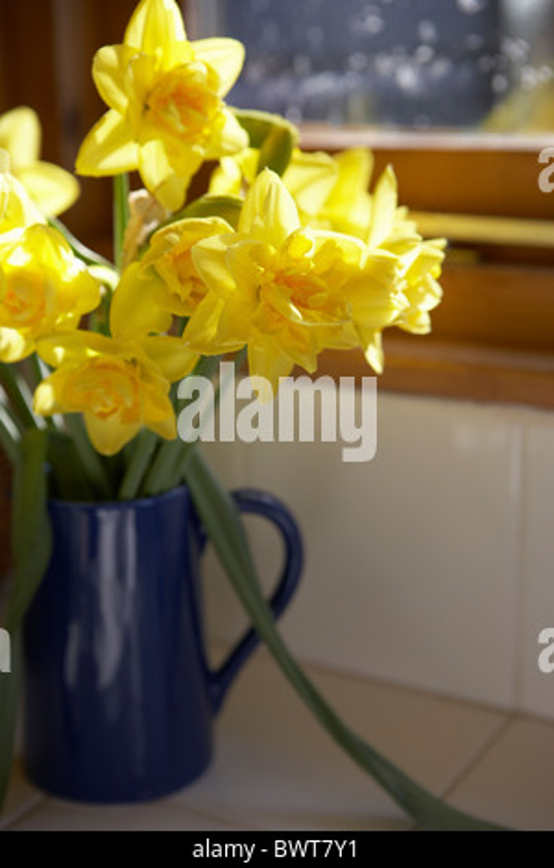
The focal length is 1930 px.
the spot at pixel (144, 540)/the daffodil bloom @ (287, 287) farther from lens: the spot at pixel (144, 540)
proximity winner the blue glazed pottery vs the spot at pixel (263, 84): the blue glazed pottery
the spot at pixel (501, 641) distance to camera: 113.0 cm
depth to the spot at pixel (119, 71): 90.3 cm
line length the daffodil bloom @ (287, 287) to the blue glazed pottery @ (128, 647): 24.9 cm
